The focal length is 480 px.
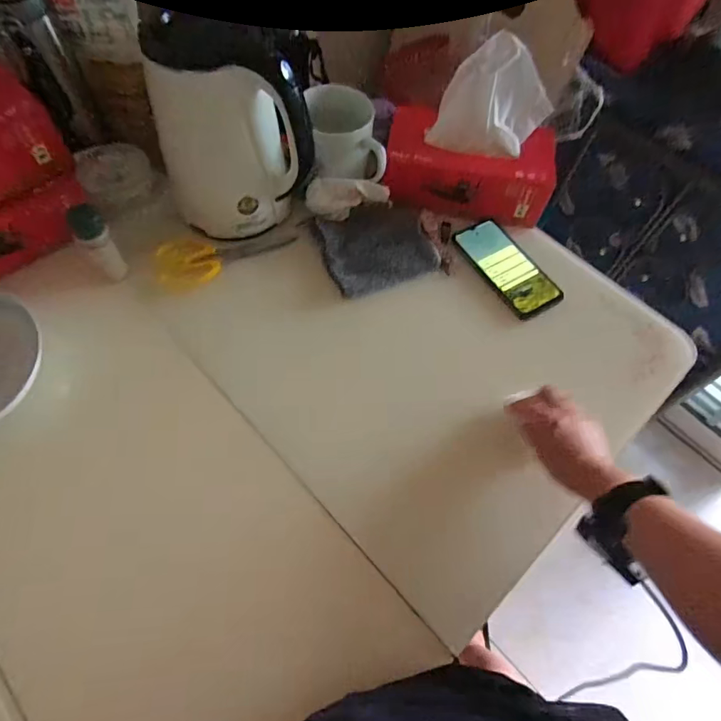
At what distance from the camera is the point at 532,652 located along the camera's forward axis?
1.073 metres

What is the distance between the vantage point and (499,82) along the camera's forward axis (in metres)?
0.641

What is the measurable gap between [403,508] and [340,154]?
453 mm

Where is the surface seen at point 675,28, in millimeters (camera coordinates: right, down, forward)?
(500, -527, 766)

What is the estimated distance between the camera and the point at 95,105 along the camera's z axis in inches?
23.63

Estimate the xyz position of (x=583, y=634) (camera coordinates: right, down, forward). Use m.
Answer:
(0.470, 0.578, 1.019)

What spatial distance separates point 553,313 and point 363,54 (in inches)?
21.36

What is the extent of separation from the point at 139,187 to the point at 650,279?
0.959 m

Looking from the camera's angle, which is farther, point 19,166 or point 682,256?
point 682,256

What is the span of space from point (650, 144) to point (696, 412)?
84.3cm

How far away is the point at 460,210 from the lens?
702 millimetres

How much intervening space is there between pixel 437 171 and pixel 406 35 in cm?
30.4

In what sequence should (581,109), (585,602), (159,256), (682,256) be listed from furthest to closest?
1. (585,602)
2. (682,256)
3. (581,109)
4. (159,256)

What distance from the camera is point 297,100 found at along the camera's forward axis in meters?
0.527

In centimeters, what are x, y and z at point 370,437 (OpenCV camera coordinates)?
(1.2, 8.7, 54.6)

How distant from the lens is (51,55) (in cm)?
54.5

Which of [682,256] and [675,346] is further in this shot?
[682,256]

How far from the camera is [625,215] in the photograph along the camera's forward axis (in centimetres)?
96.8

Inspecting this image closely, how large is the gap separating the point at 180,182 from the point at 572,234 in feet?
2.731

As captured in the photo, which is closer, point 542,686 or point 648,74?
point 648,74

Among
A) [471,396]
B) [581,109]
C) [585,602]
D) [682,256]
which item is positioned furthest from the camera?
[585,602]

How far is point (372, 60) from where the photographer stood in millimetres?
821

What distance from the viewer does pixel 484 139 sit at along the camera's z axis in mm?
668
